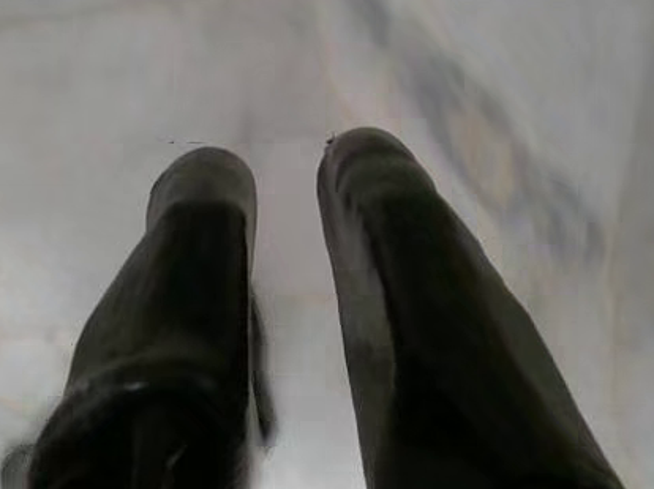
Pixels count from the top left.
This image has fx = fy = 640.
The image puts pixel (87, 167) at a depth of 611 mm.
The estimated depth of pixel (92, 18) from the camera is 603 mm.
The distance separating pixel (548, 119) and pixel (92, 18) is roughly 458 mm.
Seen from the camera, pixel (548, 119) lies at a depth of 626 mm.
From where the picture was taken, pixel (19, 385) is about 623 mm away.
